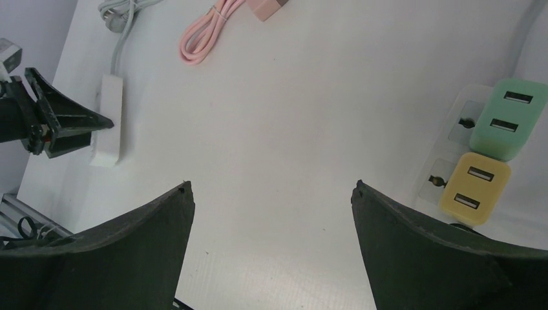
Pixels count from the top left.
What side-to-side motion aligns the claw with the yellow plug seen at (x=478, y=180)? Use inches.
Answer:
right: 4.7
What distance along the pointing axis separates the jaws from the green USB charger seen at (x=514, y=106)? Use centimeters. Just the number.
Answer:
4.2
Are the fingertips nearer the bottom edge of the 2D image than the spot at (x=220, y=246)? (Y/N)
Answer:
N.
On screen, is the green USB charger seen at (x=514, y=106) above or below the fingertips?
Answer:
Above.
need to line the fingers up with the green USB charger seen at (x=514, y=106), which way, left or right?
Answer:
right
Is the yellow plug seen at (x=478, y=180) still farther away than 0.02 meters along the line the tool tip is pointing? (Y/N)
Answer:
N.
